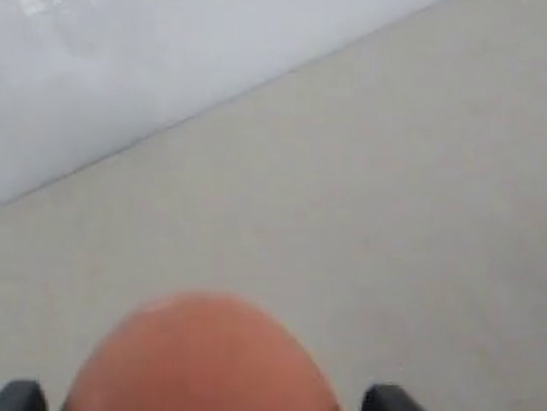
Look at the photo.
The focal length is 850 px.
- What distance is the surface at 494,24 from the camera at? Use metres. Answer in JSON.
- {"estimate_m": 0.651}
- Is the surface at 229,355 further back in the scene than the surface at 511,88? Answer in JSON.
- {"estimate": false}
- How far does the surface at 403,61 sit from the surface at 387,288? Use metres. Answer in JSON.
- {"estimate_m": 0.287}
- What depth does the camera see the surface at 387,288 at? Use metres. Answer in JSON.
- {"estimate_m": 0.410}
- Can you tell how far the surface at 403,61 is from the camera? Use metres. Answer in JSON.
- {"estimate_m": 0.651}
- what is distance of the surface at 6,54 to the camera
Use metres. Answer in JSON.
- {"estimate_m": 0.629}
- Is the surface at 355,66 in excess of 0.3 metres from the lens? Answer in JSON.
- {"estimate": true}
